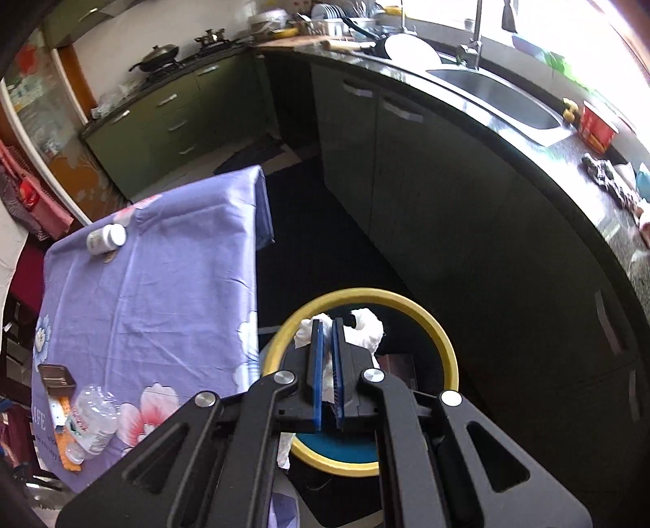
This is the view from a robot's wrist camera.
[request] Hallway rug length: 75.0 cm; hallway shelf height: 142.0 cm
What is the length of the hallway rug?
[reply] The hallway rug is 75.0 cm long.
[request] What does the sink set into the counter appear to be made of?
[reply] Stainless steel or similar metal
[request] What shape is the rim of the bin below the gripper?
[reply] The rim is round.
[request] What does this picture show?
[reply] A robot gripper holds a crumpled white item over a round bin in a kitchen, beside a table with a purple floral cloth and a curved counter with a sink.
[request] What's the depth of the yellow-rimmed trash bin at x=445, y=345 in this frame?
[reply] approximately 26.8 centimeters
